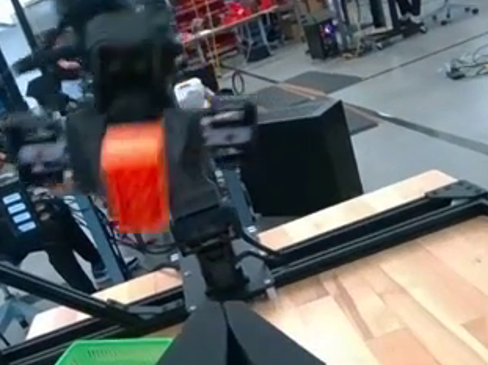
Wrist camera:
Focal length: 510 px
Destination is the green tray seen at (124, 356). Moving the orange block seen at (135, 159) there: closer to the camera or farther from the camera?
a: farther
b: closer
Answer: a
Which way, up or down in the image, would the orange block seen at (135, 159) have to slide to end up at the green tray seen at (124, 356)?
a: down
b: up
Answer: a
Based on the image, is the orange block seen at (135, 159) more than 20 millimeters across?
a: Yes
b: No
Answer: a
